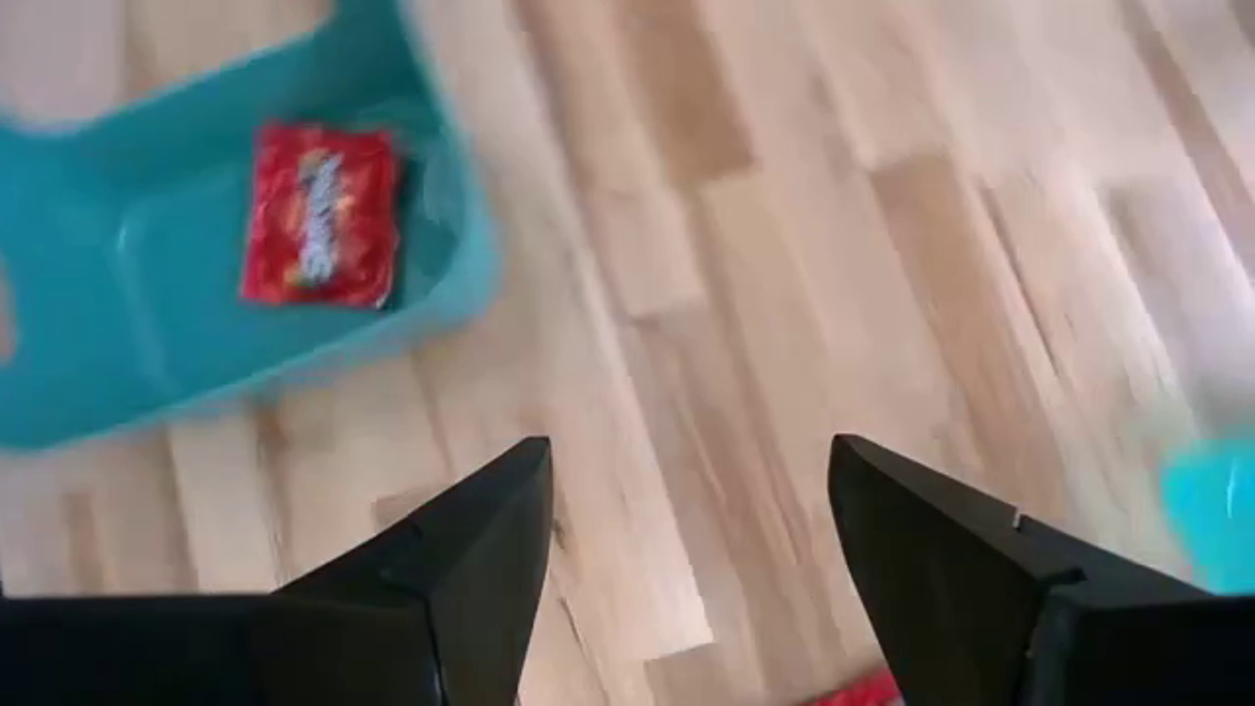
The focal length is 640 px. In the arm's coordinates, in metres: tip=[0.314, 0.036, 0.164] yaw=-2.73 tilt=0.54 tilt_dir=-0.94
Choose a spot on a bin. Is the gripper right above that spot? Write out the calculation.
Bin: at (118, 373)
Going straight down, the gripper lands at: (716, 460)
Gap right in the picture: about -0.272 m
Gap up in the picture: about 0.038 m
Picture right, in the arm's axes = (cos(yaw), sin(yaw)) = (cos(-2.73), sin(-2.73)) = (-0.916, -0.400)
Picture up, in the arm's axes = (-sin(yaw), cos(yaw)) = (0.400, -0.916)
Move = gap right * picture right + gap up * picture up = -0.272 * (-0.916, -0.400) + 0.038 * (0.400, -0.916) = (0.264, 0.074) m
Goal = tip + move = (0.314, 0.036) + (0.264, 0.074) = (0.578, 0.110) m
Distance to move = sqrt(0.264^2 + 0.074^2) = 0.274 m
Lined up (within 0.02 m)? 0.274 >= 0.02, so no
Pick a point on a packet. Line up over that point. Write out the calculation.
Packet: at (320, 212)
Going straight down, the gripper lands at: (716, 460)
Gap right in the picture: about -0.179 m
Gap up in the picture: about 0.112 m
Picture right, in the arm's axes = (cos(yaw), sin(yaw)) = (cos(-2.73), sin(-2.73)) = (-0.916, -0.400)
Picture up, in the arm's axes = (-sin(yaw), cos(yaw)) = (0.400, -0.916)
Move = gap right * picture right + gap up * picture up = -0.179 * (-0.916, -0.400) + 0.112 * (0.400, -0.916) = (0.209, -0.031) m
Goal = tip + move = (0.314, 0.036) + (0.209, -0.031) = (0.523, 0.005) m
Distance to move = sqrt(0.209^2 + (-0.031)^2) = 0.211 m
Already lined up (within 0.02 m)? 0.211 >= 0.02, so no
